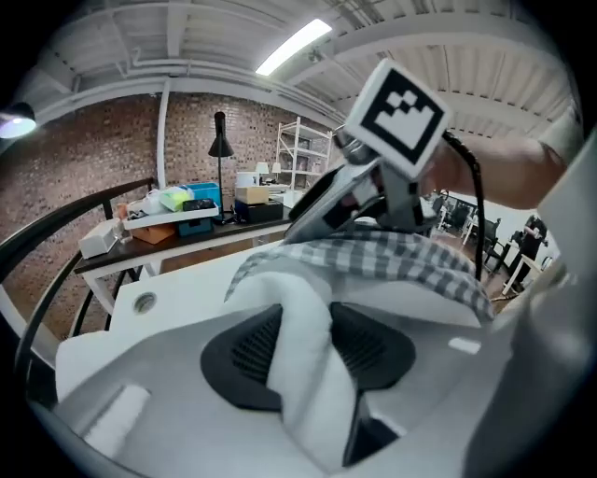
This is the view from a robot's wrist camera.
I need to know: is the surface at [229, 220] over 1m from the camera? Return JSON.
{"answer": false}
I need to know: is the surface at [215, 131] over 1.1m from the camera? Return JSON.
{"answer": true}
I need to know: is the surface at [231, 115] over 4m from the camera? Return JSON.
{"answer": false}
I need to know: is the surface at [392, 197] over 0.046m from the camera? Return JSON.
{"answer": true}
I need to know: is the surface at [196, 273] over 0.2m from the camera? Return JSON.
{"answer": true}
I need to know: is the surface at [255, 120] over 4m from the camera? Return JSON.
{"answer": false}
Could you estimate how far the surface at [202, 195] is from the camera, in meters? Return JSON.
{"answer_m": 0.690}
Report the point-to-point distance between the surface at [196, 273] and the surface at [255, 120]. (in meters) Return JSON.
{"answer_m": 3.023}
